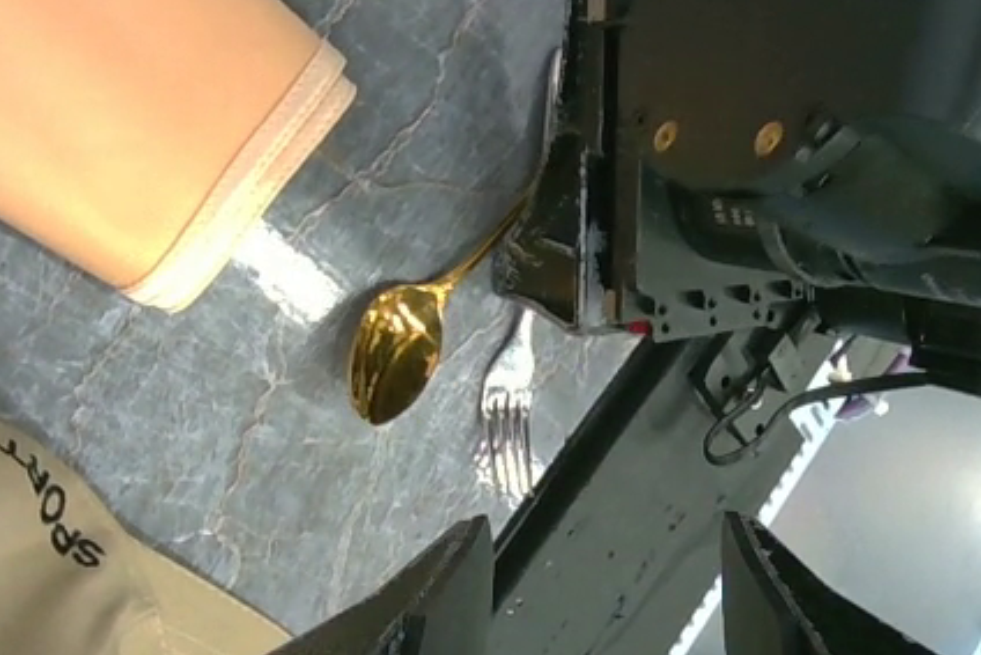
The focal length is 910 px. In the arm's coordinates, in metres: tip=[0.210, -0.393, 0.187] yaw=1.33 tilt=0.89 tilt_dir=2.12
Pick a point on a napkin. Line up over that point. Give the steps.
Napkin: pixel (70, 49)
Going straight down, the gripper lands at: (232, 357)
Gap right in the picture ≈ -0.036 m
Gap up in the picture ≈ 0.085 m
Picture right, in the arm's axes = (cos(yaw), sin(yaw)) = (cos(1.33), sin(1.33)) = (0.238, 0.971)
Picture up, in the arm's axes = (-sin(yaw), cos(yaw)) = (-0.971, 0.238)
Move = gap right · picture right + gap up · picture up = -0.036 · (0.238, 0.971) + 0.085 · (-0.971, 0.238) = (-0.091, -0.015) m
New position = tip + move = (0.210, -0.393) + (-0.091, -0.015) = (0.119, -0.408) m
Length of the move = √((-0.091)² + (-0.015)²) = 0.092 m
Lined up to begin with (within 0.02 m)? 0.092 ≥ 0.02, so no
